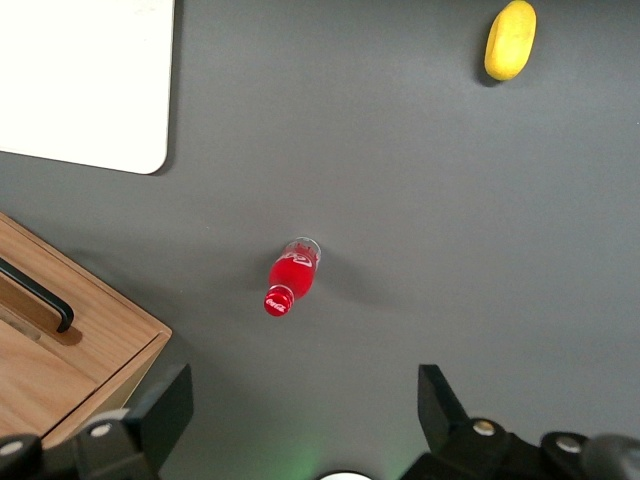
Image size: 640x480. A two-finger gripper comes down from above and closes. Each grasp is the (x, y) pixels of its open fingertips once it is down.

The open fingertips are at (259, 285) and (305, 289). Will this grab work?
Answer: Yes

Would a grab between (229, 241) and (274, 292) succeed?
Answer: No

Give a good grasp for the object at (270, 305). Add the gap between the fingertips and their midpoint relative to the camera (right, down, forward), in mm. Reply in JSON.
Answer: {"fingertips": [[261, 284], [302, 303]], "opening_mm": 49, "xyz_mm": [-46, 58, 415]}

